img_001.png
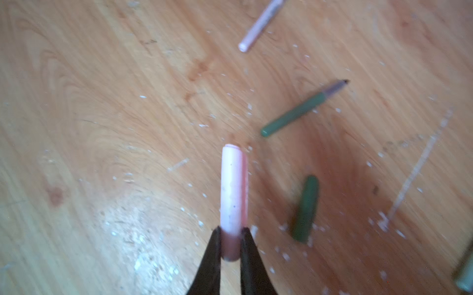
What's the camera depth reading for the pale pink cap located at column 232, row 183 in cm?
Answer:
9.4 centimetres
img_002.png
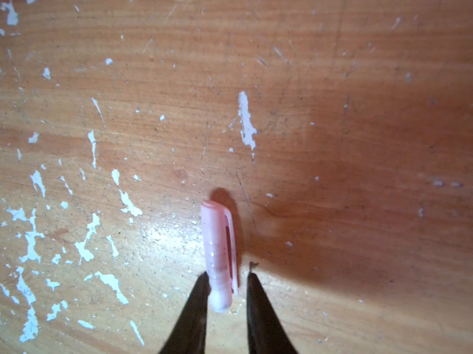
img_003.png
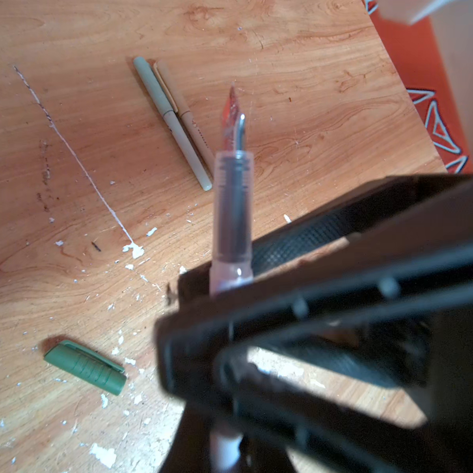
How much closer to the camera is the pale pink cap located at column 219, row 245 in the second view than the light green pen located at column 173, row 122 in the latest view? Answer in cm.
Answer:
15.4 centimetres
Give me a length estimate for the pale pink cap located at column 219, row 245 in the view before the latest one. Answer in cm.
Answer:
5.7 centimetres
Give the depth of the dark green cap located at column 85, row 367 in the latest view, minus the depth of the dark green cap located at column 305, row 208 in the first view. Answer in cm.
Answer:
3.4 centimetres
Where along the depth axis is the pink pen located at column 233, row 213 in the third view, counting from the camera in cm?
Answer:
7.2 centimetres
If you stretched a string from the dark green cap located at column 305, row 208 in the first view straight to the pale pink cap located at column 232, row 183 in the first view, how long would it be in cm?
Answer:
9.9 centimetres
